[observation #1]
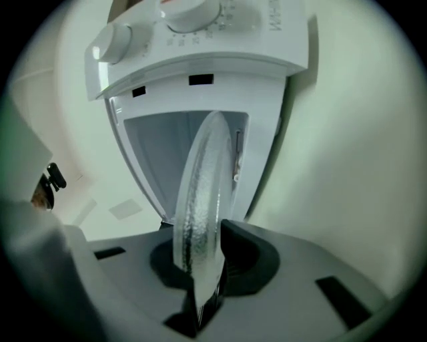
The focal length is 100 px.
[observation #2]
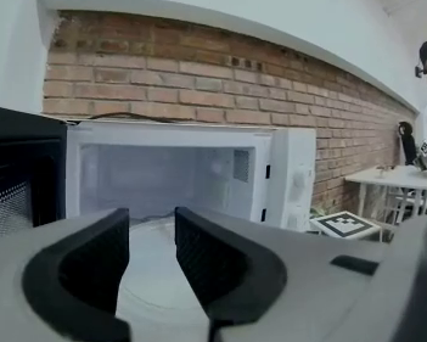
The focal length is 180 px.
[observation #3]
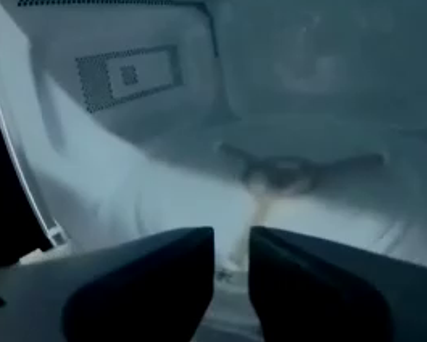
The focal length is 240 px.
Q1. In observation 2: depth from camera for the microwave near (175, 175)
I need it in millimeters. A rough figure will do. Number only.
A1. 547

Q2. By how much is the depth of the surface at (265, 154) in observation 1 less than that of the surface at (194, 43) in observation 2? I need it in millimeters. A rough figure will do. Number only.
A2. 488

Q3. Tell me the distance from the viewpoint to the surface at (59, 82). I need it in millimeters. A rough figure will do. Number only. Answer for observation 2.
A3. 393

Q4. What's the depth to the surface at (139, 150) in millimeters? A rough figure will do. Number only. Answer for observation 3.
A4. 260

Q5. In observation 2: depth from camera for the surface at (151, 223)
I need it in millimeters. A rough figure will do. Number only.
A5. 388

